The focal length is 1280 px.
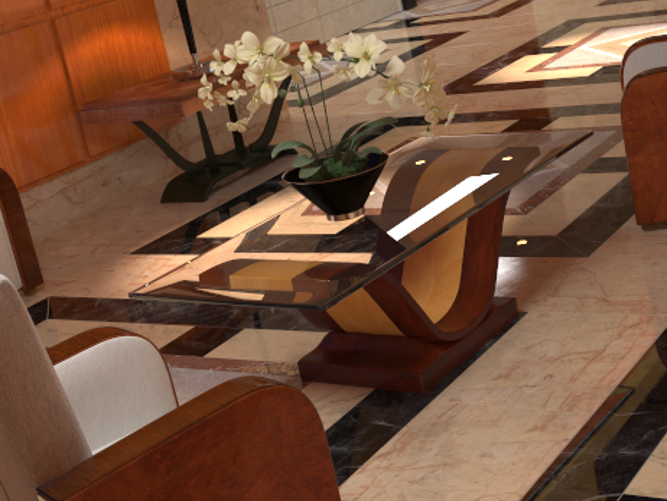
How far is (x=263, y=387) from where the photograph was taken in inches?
98.5

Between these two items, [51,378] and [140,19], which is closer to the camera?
[51,378]

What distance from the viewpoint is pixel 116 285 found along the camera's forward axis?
5502 mm

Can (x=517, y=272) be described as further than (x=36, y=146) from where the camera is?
No

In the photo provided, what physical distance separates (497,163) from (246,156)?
9.61ft

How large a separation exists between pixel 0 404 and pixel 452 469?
1374mm

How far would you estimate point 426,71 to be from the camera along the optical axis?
3.58 m

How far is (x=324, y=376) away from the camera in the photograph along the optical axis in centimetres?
400

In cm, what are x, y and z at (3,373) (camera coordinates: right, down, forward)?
(-58, 21, 228)

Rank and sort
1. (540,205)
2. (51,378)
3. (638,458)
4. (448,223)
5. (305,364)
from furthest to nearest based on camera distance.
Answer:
1. (540,205)
2. (305,364)
3. (448,223)
4. (638,458)
5. (51,378)

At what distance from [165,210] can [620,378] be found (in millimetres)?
3492

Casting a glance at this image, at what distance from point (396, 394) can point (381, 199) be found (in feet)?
2.07

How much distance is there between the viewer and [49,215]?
22.0 ft

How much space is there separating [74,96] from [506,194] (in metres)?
3.33

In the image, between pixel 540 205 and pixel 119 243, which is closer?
pixel 540 205

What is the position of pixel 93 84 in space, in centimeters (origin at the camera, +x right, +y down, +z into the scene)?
(-129, -89, 687)

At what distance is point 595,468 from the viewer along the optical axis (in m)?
3.15

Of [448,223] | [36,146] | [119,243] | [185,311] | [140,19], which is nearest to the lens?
[448,223]

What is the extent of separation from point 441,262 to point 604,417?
98 cm

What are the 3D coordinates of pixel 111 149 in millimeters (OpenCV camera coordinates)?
(-1213, -555, 7015)

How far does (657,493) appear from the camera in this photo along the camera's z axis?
298 centimetres

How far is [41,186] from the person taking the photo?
21.8 ft

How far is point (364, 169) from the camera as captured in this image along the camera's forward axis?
153 inches
